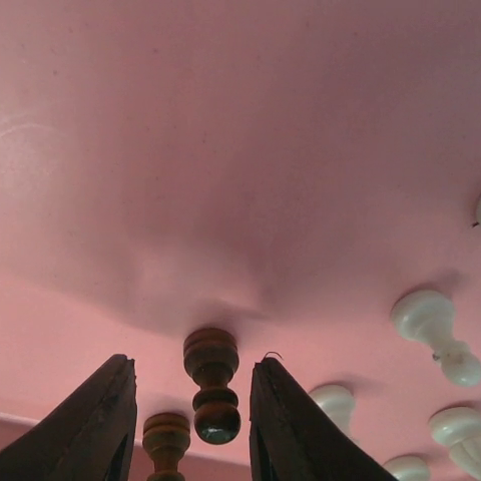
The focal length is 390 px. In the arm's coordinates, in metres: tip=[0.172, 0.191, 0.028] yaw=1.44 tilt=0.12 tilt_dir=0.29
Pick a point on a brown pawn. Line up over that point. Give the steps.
Brown pawn: pixel (209, 348)
Spot straight below the gripper: (196, 347)
Offset right in the image ~ 0.003 m
Offset up in the image ~ -0.001 m
Image right, in the arm's axes = (cos(yaw), sin(yaw)) = (cos(1.44), sin(1.44)) = (0.130, 0.991)
Image up, in the arm's axes = (-sin(yaw), cos(yaw)) = (-0.991, 0.130)
Move = offset right * image right + offset up * image up = 0.003 * (0.130, 0.991) + (-0.001) * (-0.991, 0.130) = (0.001, 0.003) m
New position = tip + move = (0.172, 0.191) + (0.001, 0.003) = (0.173, 0.194) m
Distance to move = sqrt(0.001**2 + 0.003**2) = 0.003 m
Lined up already (within 0.02 m)? 0.003 < 0.02, so yes
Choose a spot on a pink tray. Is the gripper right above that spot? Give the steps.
Pink tray: pixel (105, 170)
Spot straight below the gripper: (196, 347)
Offset right in the image ~ -0.018 m
Offset up in the image ~ 0.048 m
Image right, in the arm's axes = (cos(yaw), sin(yaw)) = (cos(1.44), sin(1.44)) = (0.130, 0.991)
Image up, in the arm's axes = (-sin(yaw), cos(yaw)) = (-0.991, 0.130)
Move = offset right * image right + offset up * image up = -0.018 * (0.130, 0.991) + 0.048 * (-0.991, 0.130) = (-0.050, -0.012) m
New position = tip + move = (0.172, 0.191) + (-0.050, -0.012) = (0.122, 0.179) m
Distance to move = sqrt((-0.050)**2 + (-0.012)**2) = 0.051 m
Lined up (within 0.02 m)? 0.051 >= 0.02, so no
